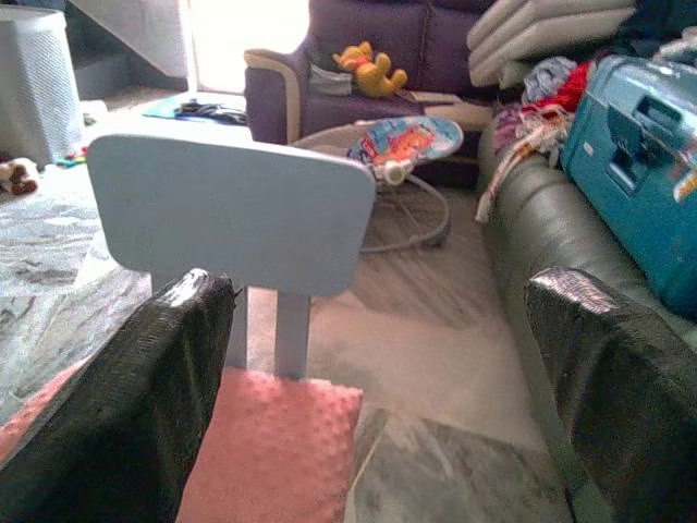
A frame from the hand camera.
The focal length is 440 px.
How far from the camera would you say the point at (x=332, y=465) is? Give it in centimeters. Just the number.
50.1
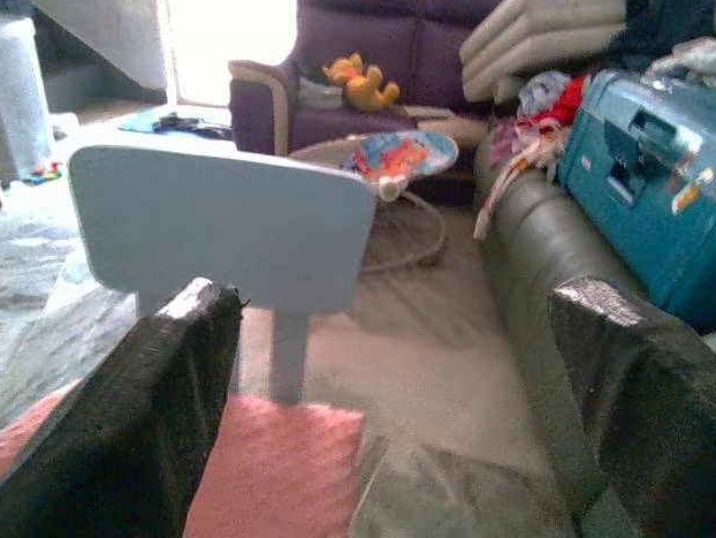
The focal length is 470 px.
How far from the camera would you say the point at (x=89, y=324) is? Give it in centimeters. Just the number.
118.4
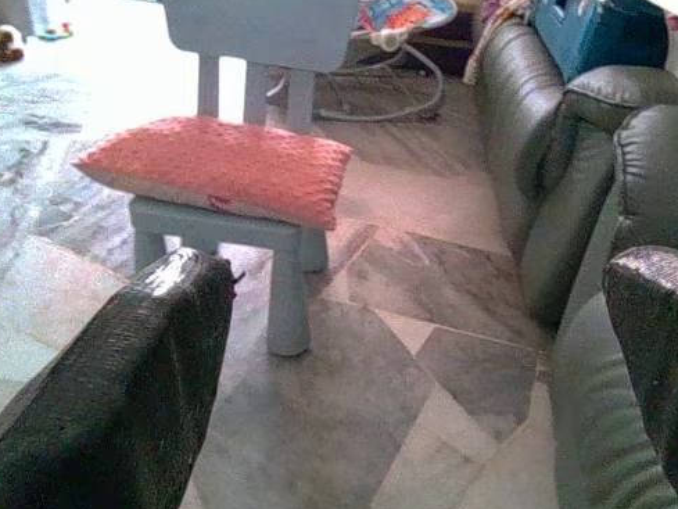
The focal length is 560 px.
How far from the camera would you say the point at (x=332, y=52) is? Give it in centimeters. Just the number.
101.6
